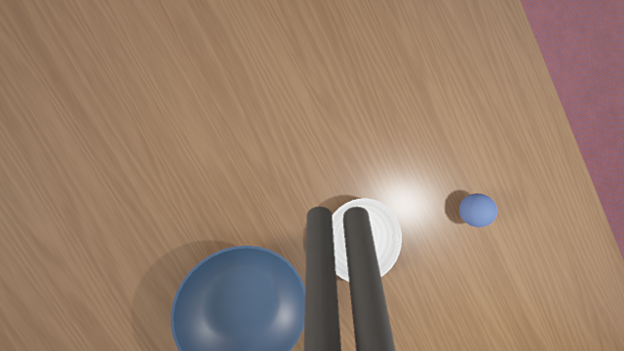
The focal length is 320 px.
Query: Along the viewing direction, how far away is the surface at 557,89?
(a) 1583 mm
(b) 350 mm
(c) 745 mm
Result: (a)
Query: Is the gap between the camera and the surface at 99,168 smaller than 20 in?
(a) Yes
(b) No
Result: (a)
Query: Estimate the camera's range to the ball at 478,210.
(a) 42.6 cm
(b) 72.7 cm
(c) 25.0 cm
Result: (a)
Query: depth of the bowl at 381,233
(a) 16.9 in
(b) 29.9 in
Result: (a)
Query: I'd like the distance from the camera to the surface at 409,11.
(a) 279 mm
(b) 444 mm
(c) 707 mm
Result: (b)
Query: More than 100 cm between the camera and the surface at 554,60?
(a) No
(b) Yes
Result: (b)
